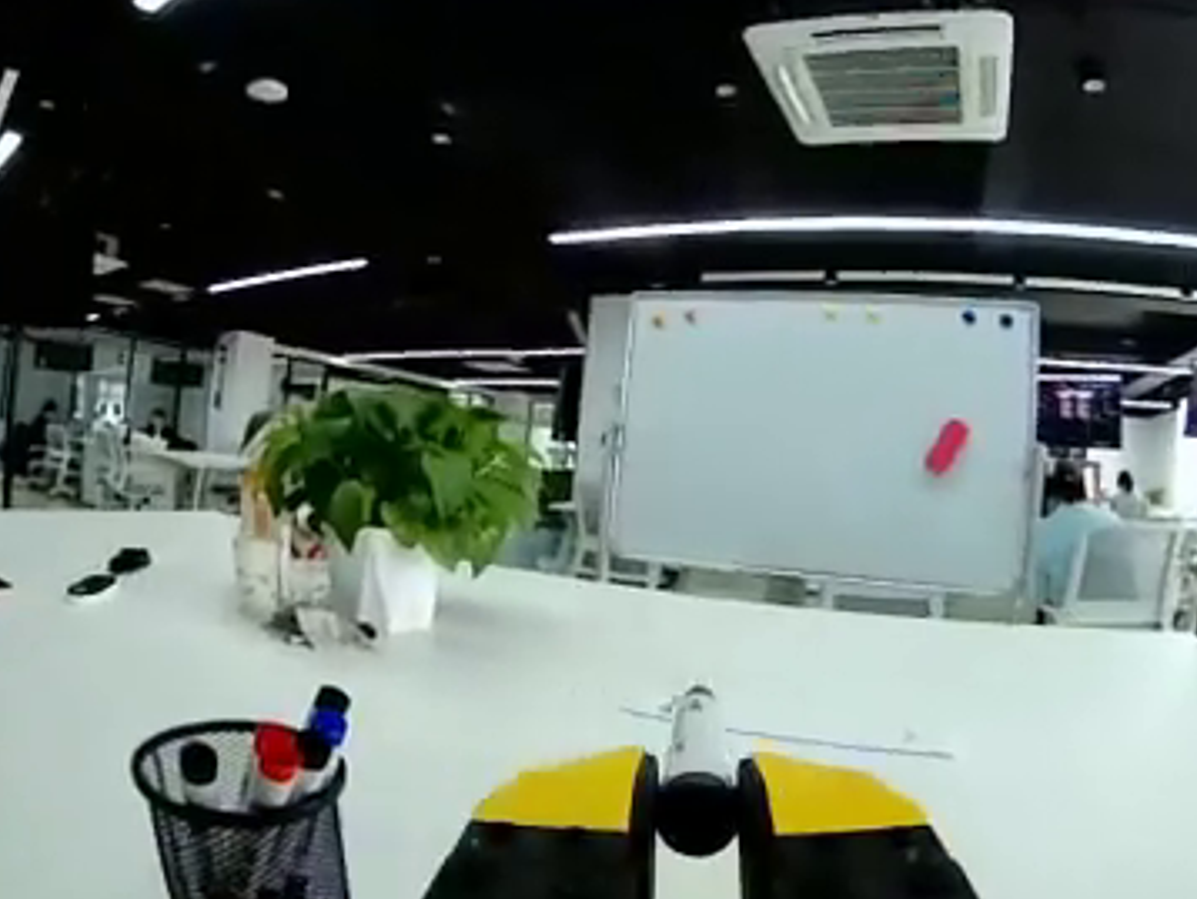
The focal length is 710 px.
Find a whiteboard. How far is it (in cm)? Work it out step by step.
Location: (777, 416)
Edge pixels: (815, 571), (841, 295)
Size in pixels = √((841 − 815)² + (571 − 295)²) = 277 px
Real size ≈ 57.7 cm
Depth = focal length × real size / size in pixels = 710 × 57.7 / 277 = 147.9 cm
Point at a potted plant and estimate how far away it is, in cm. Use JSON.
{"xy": [412, 482], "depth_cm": 73.6}
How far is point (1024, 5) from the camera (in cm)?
198.6
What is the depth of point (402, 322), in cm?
521.4
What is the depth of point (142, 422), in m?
4.747
